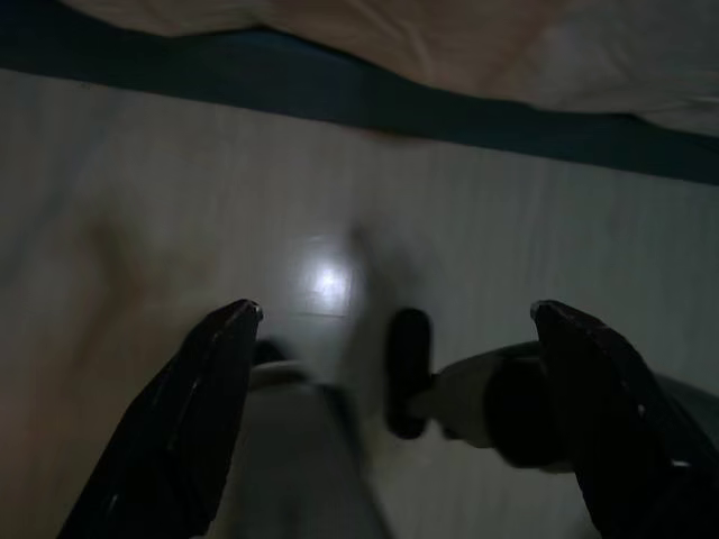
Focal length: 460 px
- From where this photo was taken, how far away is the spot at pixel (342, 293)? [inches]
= 26
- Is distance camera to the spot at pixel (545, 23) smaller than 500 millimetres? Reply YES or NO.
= YES
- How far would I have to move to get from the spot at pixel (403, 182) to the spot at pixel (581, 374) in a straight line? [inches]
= 23
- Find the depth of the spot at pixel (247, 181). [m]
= 0.62
